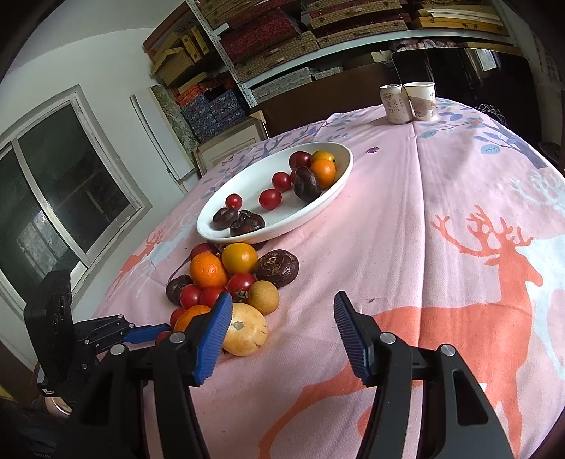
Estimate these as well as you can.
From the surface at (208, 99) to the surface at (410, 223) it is 174.0 centimeters.
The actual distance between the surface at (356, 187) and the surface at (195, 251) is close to 22.3 centimeters.
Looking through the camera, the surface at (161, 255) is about 39.1 centimeters away.
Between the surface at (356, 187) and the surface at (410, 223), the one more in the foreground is the surface at (410, 223).
